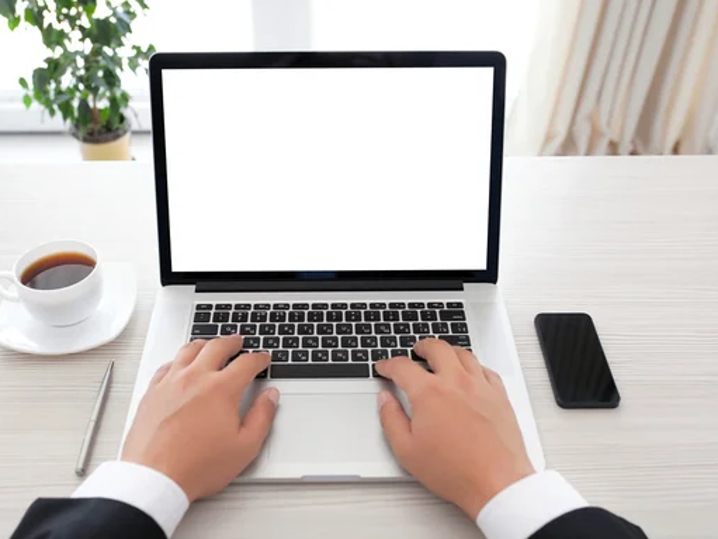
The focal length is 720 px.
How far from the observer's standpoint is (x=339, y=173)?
850 millimetres

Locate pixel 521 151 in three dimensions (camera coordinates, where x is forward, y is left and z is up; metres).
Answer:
(2.15, -0.48, 0.35)

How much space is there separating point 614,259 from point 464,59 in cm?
35

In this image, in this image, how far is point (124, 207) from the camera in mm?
1032

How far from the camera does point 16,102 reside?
2.31 metres

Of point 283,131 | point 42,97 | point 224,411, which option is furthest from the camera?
point 42,97

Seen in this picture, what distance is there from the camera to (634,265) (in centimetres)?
96

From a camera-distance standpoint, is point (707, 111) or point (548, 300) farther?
point (707, 111)

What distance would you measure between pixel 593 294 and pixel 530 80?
1262 mm

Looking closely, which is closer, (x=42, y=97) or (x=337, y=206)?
(x=337, y=206)

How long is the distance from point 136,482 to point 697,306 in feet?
2.24

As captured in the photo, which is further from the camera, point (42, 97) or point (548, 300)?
point (42, 97)

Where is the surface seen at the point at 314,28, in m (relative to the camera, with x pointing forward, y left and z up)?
(2.11, 0.13, 0.71)

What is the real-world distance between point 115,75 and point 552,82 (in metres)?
1.15

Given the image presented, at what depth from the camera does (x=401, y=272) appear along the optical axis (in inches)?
34.4

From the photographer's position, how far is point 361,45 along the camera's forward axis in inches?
84.4

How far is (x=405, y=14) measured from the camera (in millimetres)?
2096

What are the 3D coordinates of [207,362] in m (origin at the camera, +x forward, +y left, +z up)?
(0.74, 0.16, -0.10)

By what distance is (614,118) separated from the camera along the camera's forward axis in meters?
2.03

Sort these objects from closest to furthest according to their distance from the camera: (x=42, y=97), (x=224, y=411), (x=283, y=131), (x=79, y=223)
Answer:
(x=224, y=411) < (x=283, y=131) < (x=79, y=223) < (x=42, y=97)

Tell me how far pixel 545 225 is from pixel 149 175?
593 millimetres

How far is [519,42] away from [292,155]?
1.41m

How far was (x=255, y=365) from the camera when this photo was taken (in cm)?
74
